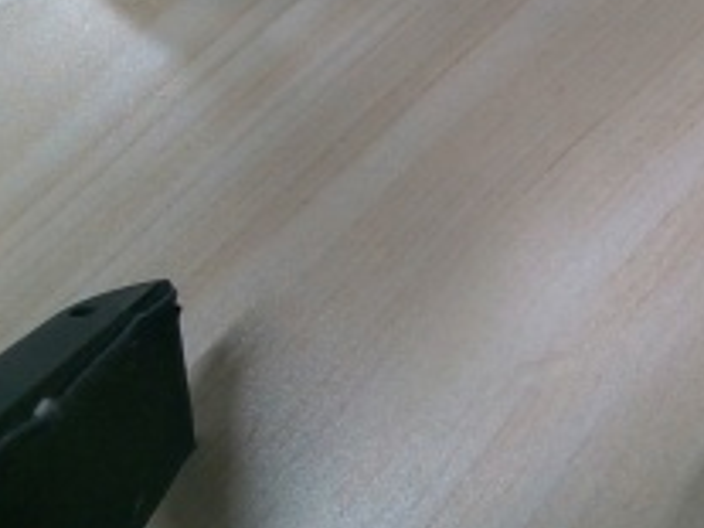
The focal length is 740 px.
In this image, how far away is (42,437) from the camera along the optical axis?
0.219 ft

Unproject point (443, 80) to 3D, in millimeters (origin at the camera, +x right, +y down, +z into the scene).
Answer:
(16, -31, 124)

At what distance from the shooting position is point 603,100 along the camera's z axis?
4.66 inches

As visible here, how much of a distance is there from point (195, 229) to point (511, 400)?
0.05 meters

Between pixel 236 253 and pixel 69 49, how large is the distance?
0.05m

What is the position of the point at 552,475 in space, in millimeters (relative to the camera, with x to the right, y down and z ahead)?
(27, 28, 95)

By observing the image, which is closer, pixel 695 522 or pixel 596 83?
pixel 695 522

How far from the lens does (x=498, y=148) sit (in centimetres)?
11.7

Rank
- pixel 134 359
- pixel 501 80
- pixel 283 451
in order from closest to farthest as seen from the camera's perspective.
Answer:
pixel 134 359, pixel 283 451, pixel 501 80

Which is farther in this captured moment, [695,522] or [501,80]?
[501,80]

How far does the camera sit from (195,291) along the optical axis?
11.3 cm

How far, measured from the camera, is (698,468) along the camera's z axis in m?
0.09

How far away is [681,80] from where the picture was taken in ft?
0.39

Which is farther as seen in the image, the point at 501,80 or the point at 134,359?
the point at 501,80

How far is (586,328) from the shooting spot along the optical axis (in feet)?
0.34

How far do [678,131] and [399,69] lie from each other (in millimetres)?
48

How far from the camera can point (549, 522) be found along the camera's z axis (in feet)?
0.30

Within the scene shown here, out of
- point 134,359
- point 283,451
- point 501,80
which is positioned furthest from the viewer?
point 501,80

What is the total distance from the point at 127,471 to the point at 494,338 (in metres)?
0.05

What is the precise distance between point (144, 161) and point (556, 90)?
0.07 m

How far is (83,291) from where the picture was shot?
0.381ft

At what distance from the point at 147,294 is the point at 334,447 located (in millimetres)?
34

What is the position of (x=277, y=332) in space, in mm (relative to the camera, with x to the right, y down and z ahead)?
(-10, 10, 109)
